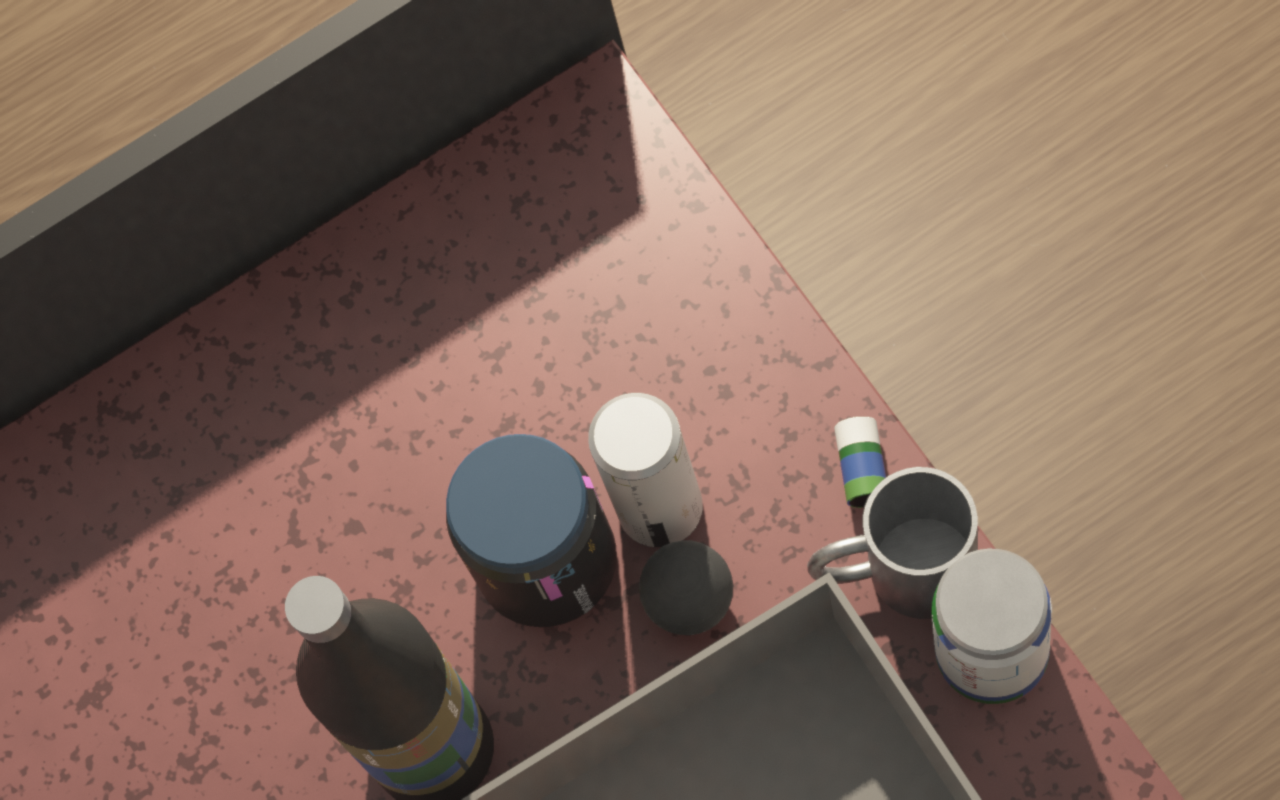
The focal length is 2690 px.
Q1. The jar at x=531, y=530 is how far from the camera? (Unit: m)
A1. 1.54 m

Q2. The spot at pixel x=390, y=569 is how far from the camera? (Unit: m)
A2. 1.67 m

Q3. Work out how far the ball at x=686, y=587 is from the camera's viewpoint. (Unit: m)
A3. 1.58 m

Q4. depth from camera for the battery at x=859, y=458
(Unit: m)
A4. 1.63 m

